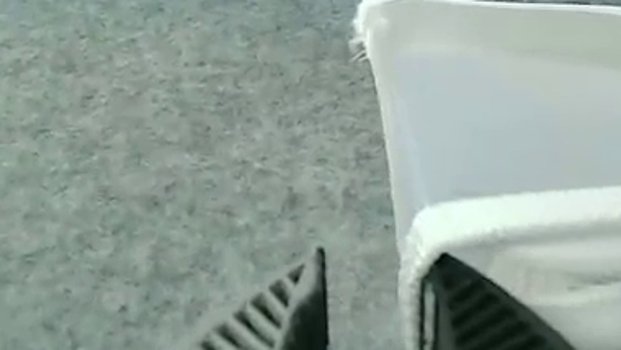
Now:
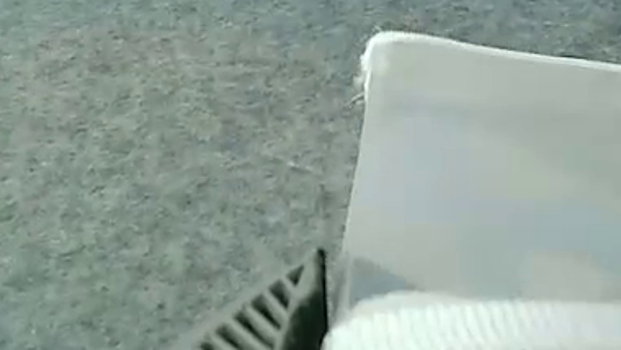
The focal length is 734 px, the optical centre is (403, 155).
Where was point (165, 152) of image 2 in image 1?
[131, 154]
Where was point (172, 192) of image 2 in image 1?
[139, 193]
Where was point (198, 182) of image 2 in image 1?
[166, 183]
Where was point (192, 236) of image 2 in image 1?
[158, 238]
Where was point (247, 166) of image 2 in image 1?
[215, 167]
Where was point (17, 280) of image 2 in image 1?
out of view
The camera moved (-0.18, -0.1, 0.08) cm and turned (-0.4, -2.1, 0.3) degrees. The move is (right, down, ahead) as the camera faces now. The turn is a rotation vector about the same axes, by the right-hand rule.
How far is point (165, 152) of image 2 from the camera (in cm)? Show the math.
In image 1: (131, 154)
Lens distortion: small
Corrected for the turn = (131, 154) rotated by (0.4, 2.1, -0.3) degrees = (161, 150)
Shift in x = 161 - 165 = -4 px, too small to triangulate
Estimated depth ≈ 31.6 cm
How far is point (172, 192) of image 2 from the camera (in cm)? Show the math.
In image 1: (139, 193)
Lens distortion: small
Corrected for the turn = (139, 193) rotated by (0.4, 2.1, -0.3) degrees = (169, 189)
Shift in x = 169 - 172 = -3 px, too small to triangulate
Estimated depth ≈ 30.1 cm
